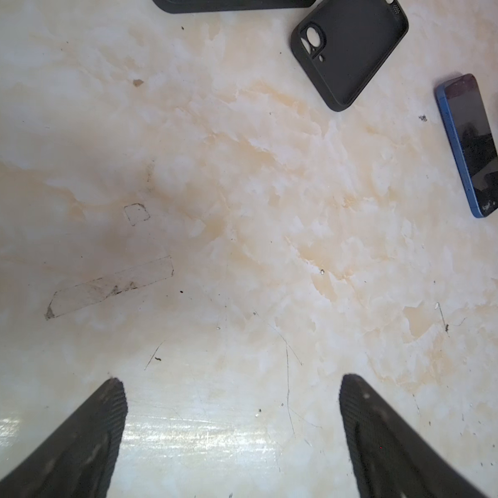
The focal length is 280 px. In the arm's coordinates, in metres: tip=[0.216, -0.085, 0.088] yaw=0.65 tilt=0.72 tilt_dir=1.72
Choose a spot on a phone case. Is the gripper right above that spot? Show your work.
Phone case: pixel (360, 28)
Going straight down, the gripper lands at: (176, 348)
Gap right in the image ≈ 0.164 m
Gap up in the image ≈ 0.256 m
Image right, in the arm's axes = (cos(yaw), sin(yaw)) = (cos(0.65), sin(0.65)) = (0.796, 0.605)
Image up, in the arm's axes = (-sin(yaw), cos(yaw)) = (-0.605, 0.796)
Move = gap right × image right + gap up × image up = 0.164 × (0.796, 0.605) + 0.256 × (-0.605, 0.796) = (-0.024, 0.303) m
New position = tip + move = (0.216, -0.085) + (-0.024, 0.303) = (0.192, 0.218) m
Length of the move = √((-0.024)² + 0.303²) = 0.304 m
Lined up (within 0.02 m)? 0.304 ≥ 0.02, so no
